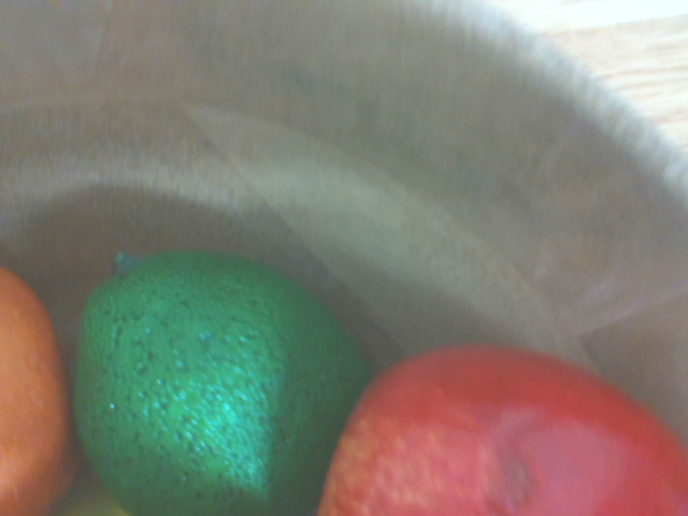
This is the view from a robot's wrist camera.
[request] Point to the green lime. Don't guess: give 'can't see it' if it isn't shown.
[reply] (214, 386)
[request] Along the viewing direction, how far away is pixel (190, 424)? Give it in centimetres. Reply in plain English.
[reply] 13.8 cm, roughly.
[request] How far away does pixel (177, 433) sit from the point where this was shot? Give it in centimetres. Reply in plain English.
[reply] The depth is 13.8 cm.
